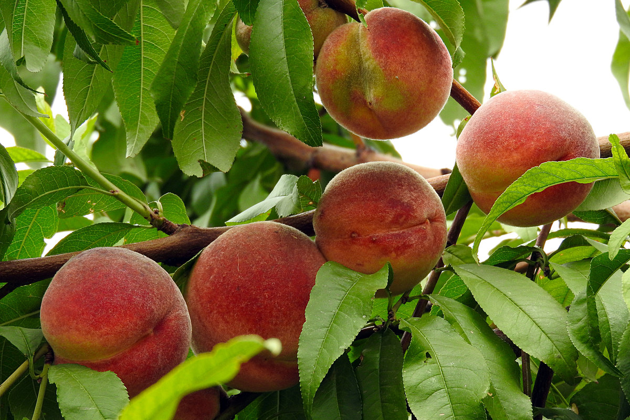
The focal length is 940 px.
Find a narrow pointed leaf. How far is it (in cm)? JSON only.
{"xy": [211, 108], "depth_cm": 51.4}
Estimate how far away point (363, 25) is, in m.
0.486
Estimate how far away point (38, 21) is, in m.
0.449
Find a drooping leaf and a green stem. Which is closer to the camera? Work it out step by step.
Drooping leaf: at (544, 181), depth ~ 44.6 cm
Green stem: at (92, 170), depth ~ 51.9 cm
Compare the depths: 44.6 < 51.9
Closer: drooping leaf
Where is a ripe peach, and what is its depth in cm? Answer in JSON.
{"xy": [254, 297], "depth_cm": 45.5}
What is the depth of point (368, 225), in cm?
47.8
